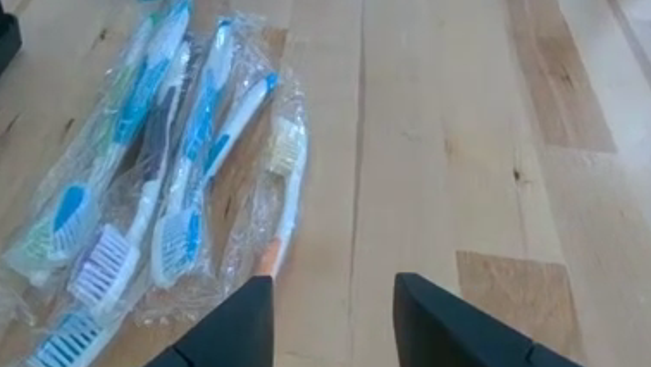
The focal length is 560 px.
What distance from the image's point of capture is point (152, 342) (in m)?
0.191

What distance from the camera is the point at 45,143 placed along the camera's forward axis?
248 mm

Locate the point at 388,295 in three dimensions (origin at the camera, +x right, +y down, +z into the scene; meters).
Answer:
(0.024, 0.043, 0.218)

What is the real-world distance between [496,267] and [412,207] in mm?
43

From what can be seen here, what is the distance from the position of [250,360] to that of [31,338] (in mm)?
151

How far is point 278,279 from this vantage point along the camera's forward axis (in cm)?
21.6

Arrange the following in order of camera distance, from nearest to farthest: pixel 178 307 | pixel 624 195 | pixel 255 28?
pixel 178 307 < pixel 624 195 < pixel 255 28

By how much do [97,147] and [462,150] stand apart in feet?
0.558

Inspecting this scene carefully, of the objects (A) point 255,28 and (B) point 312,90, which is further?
(A) point 255,28

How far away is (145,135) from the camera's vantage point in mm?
239

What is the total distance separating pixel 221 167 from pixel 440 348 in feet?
0.595

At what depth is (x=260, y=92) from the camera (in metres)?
0.277

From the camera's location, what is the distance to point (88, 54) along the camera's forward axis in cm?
29.5

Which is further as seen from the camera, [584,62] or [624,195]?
[584,62]

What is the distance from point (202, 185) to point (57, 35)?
0.148 meters

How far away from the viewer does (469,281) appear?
0.745ft

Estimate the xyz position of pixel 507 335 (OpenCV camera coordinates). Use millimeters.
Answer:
(25, 21, 79)

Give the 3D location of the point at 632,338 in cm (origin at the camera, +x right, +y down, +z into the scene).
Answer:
(11.7, 5.9, 21.9)

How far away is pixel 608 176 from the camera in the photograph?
27.8 cm

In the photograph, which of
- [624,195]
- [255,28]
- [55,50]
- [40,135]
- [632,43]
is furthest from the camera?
[632,43]

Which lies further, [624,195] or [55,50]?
[55,50]

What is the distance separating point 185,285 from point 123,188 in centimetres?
5.6

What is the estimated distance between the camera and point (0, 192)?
0.227m
